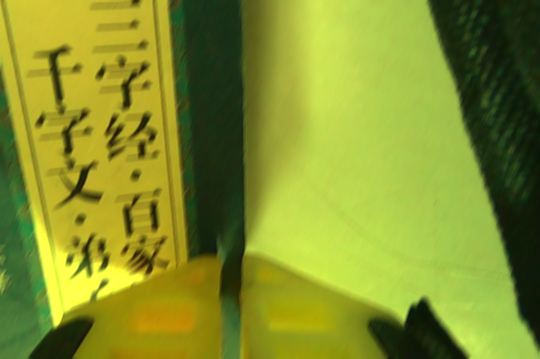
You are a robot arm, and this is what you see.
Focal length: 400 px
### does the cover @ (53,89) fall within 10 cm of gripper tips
yes

